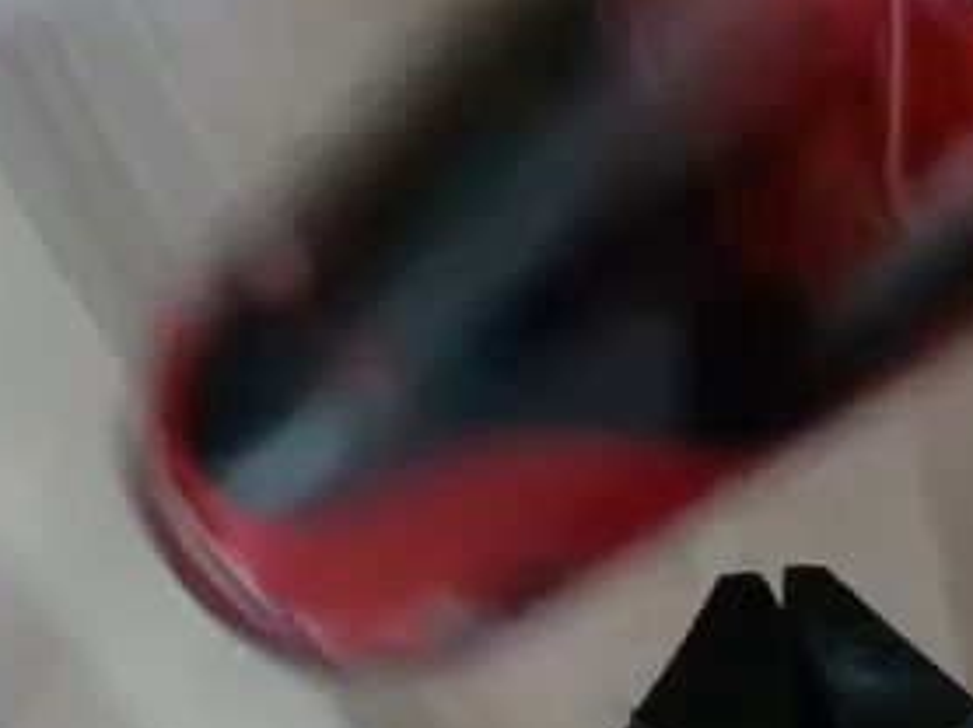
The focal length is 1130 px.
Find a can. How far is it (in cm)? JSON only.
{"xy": [736, 162], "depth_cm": 14.4}
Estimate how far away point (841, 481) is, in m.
0.187
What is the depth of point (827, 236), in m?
0.150
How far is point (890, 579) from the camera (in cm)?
19.8
